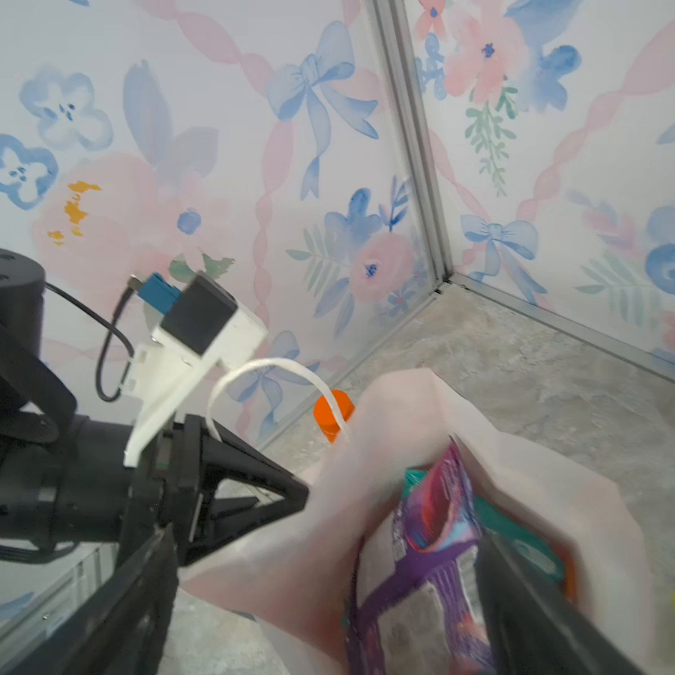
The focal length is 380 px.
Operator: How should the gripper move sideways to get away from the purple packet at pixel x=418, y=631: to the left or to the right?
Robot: left
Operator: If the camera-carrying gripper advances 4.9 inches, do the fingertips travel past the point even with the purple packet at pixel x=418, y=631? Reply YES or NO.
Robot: YES
